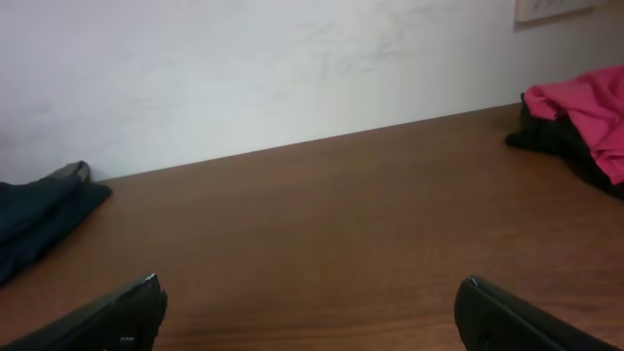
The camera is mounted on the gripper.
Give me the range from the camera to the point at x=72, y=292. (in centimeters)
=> 38.7 cm
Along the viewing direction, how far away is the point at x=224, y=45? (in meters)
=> 0.548 m
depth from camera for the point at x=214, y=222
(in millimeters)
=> 455 mm
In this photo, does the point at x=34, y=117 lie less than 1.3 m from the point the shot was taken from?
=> yes
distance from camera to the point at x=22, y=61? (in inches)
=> 22.3 in
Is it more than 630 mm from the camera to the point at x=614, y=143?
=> no
